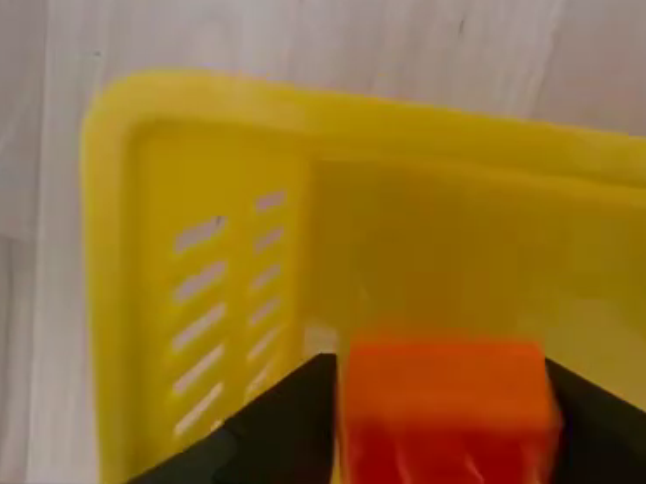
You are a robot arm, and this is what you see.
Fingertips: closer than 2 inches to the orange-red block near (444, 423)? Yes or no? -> Yes
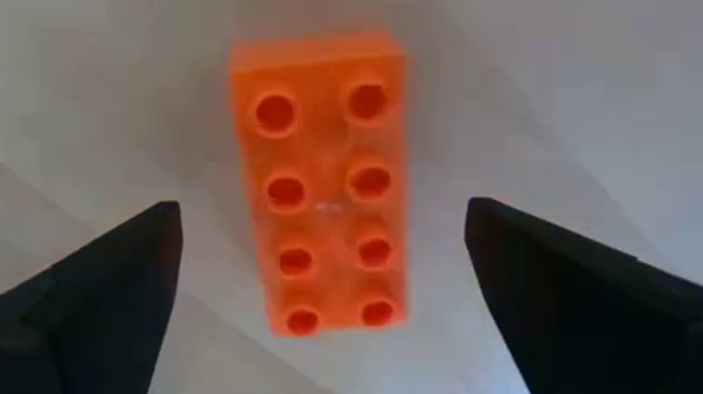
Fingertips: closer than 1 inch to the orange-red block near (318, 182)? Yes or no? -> Yes
